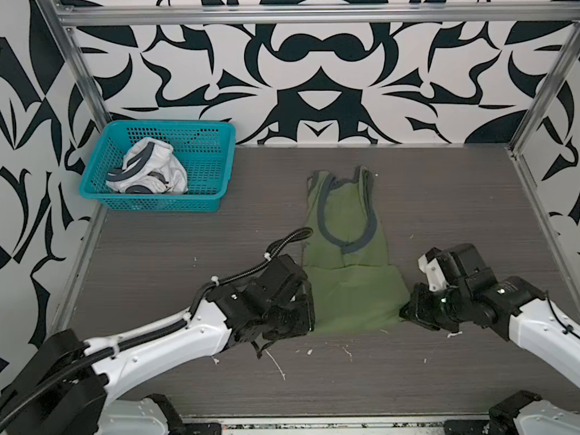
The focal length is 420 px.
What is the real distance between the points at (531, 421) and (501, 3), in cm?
84.0
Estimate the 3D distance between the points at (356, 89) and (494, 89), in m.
0.373
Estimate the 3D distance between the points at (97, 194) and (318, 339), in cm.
64.6
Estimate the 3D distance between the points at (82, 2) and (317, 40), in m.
0.545
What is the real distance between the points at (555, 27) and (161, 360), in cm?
109.9
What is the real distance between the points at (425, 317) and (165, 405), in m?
0.453
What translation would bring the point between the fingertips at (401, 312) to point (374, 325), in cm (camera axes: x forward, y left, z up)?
-0.7, 5.4, -2.3
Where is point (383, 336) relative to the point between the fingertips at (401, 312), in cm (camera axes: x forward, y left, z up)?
5.7, 2.3, -6.7
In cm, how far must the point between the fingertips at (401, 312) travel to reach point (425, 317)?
10.7
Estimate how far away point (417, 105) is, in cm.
118.3
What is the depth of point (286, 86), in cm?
111.5
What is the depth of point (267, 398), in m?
0.809
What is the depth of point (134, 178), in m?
0.996
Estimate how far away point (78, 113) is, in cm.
107.7
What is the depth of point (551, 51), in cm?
102.7
